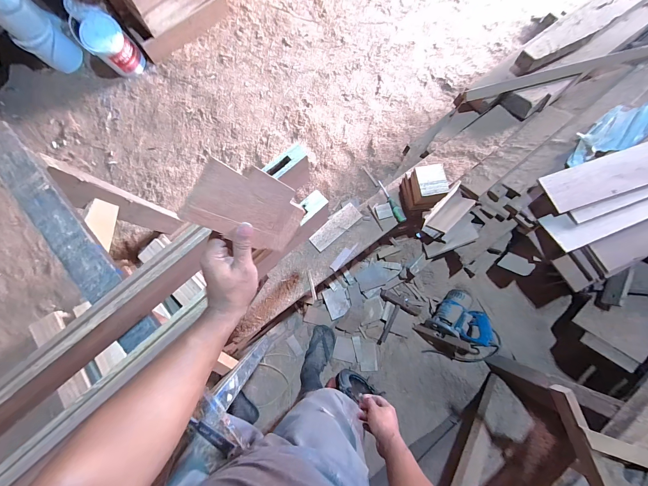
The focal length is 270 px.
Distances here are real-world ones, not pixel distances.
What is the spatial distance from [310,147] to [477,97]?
2.488 feet

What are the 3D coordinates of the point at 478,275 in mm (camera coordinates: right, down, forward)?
(683, 143, 1207)

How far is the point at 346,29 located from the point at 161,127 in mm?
1117

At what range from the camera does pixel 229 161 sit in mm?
1403

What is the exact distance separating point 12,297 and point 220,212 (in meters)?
1.695

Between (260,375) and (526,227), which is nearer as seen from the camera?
(526,227)

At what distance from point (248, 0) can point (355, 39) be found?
0.598 meters

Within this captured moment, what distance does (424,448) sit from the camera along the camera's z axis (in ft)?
3.698

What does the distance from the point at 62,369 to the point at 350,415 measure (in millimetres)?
663

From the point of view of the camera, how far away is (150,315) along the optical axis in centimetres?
57.7

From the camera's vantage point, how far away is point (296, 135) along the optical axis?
1416 millimetres

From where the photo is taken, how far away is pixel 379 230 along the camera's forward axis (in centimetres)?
103.0

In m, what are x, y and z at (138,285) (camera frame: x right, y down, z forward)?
(-0.316, 0.072, 0.465)

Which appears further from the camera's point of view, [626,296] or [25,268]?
[25,268]

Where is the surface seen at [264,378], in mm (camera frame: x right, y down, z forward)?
(-269, 606, 1223)

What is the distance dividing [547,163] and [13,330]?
238.1cm

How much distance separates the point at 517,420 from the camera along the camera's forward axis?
90.7 cm

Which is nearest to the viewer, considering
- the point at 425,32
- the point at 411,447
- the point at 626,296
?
the point at 626,296

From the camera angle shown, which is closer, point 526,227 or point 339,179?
point 526,227

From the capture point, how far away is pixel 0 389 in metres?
0.436

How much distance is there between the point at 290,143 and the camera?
1404 millimetres

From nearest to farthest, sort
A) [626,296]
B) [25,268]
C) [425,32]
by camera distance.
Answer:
[626,296]
[25,268]
[425,32]

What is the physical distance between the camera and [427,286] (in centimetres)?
126.0
